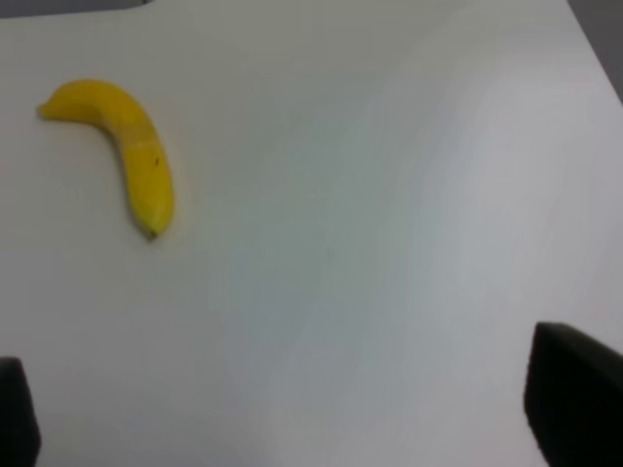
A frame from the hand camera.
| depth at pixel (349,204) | 460 millimetres |
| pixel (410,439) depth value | 361 millimetres |
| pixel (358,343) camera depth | 396 millimetres |
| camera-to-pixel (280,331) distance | 401 millimetres |
